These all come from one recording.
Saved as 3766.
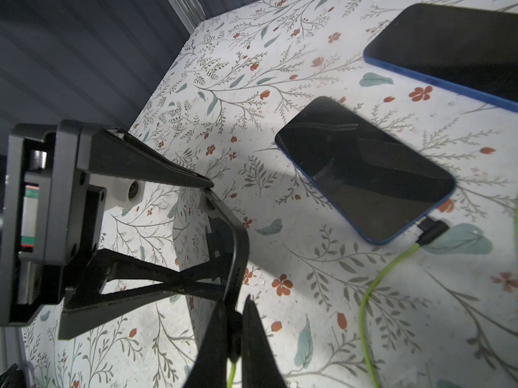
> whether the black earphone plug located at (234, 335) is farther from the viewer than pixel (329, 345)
No.
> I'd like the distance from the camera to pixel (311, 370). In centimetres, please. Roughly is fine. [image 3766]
16 cm.
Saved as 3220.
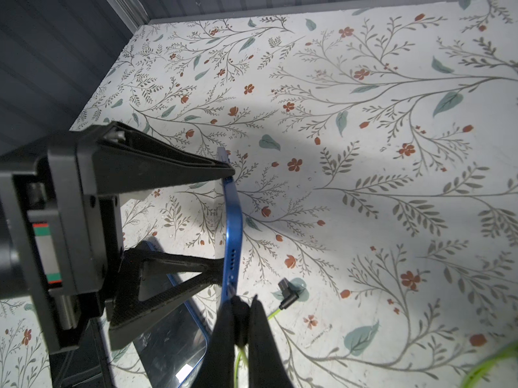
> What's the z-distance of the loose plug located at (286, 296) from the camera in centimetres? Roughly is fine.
20 cm.
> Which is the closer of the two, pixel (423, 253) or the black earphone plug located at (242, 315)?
The black earphone plug located at (242, 315).
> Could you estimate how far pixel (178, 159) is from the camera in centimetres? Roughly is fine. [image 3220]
13 cm.
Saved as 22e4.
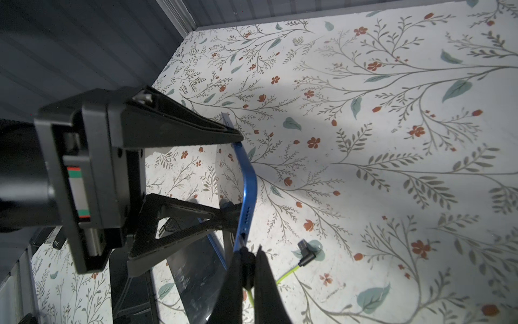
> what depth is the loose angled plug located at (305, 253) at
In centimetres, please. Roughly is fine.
19 cm.
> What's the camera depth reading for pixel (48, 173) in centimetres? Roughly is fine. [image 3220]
8 cm.
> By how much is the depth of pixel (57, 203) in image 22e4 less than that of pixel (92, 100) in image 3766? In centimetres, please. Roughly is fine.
36 cm.
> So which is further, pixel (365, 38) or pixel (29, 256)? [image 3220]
Pixel (365, 38).
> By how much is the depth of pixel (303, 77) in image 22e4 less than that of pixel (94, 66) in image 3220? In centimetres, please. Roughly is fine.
21 cm.
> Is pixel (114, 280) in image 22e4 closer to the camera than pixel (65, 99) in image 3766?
Yes.
